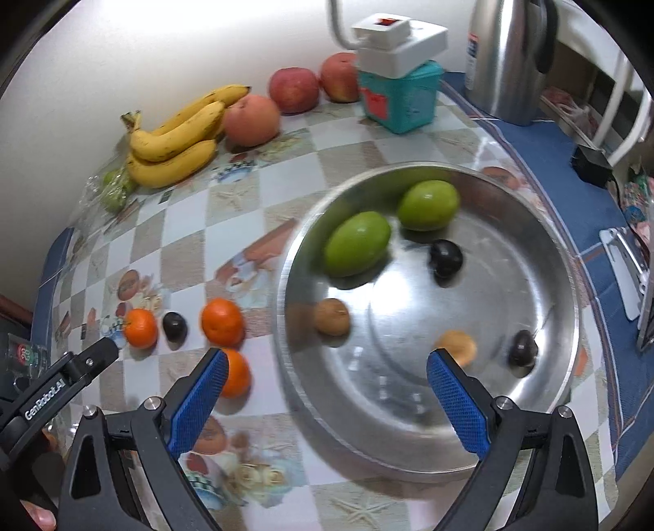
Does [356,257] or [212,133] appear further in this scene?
[212,133]

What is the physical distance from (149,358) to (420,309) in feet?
0.83

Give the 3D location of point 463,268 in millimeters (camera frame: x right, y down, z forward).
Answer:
(108, -10, 176)

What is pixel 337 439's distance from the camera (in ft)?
0.40

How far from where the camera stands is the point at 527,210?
150mm

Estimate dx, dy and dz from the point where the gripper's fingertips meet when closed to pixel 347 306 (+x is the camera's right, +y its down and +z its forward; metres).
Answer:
(0.015, -0.018, 0.053)

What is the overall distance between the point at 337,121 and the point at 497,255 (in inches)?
9.49

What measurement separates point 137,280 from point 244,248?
15.3cm

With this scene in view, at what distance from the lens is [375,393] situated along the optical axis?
0.16 meters

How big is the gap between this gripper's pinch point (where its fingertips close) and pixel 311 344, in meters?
0.04

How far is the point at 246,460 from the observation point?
0.15 m

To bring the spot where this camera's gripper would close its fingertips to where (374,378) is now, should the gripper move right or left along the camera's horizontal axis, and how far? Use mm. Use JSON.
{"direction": "right", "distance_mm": 32}

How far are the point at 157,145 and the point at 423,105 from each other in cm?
33.2

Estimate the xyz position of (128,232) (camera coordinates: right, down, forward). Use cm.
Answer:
(-28.4, -7.0, 27.4)

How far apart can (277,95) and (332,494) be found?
1.401 feet

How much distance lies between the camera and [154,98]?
26.2 centimetres

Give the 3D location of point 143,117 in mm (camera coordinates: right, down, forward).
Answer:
(-319, -287, 279)

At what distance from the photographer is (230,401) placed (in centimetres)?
17.2

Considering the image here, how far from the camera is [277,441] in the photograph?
0.15 metres

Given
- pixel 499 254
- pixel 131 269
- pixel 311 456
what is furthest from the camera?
pixel 131 269

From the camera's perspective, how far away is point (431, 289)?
0.18 meters

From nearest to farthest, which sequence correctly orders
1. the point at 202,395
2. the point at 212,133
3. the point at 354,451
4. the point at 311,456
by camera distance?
1. the point at 202,395
2. the point at 354,451
3. the point at 311,456
4. the point at 212,133

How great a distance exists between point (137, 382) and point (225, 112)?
34.5 centimetres

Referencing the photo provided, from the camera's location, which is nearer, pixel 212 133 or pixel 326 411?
pixel 326 411

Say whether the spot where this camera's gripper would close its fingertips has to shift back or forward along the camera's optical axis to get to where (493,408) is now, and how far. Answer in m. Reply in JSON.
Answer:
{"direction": "back", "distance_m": 0.068}

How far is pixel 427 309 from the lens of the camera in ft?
0.56

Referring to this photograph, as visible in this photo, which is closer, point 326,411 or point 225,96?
point 326,411
